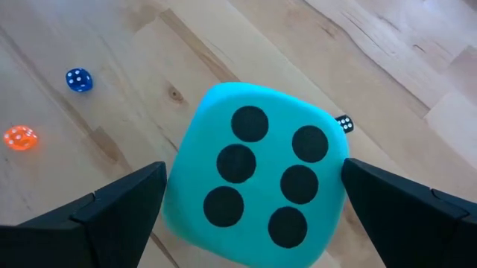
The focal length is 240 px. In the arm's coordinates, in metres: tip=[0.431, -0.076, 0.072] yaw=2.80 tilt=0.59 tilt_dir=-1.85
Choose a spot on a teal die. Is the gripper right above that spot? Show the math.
Teal die: at (256, 185)
Where the gripper would land: (260, 174)
Offset right in the image ~ -0.001 m
Offset up in the image ~ -0.005 m
Image right, in the arm's axes = (cos(yaw), sin(yaw)) = (cos(2.80), sin(2.80)) = (-0.942, 0.335)
Image up, in the arm's axes = (-sin(yaw), cos(yaw)) = (-0.335, -0.942)
Move = offset right * image right + offset up * image up = -0.001 * (-0.942, 0.335) + (-0.005) * (-0.335, -0.942) = (0.003, 0.004) m
Target = tip + move = (0.431, -0.076) + (0.003, 0.004) = (0.434, -0.072) m
Distance to move = sqrt(0.003**2 + 0.004**2) = 0.005 m
Lined up (within 0.02 m)? 0.005 < 0.02, so yes
